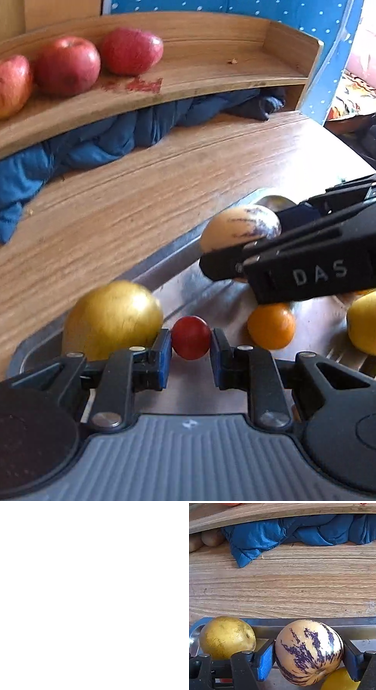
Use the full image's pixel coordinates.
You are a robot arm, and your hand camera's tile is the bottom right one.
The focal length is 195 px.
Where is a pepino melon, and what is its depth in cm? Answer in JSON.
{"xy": [308, 652], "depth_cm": 11.3}
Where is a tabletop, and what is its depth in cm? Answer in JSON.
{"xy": [332, 587], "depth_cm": 24.0}
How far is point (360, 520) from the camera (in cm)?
25.2
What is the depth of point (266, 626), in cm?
21.2
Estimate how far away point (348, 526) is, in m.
0.262
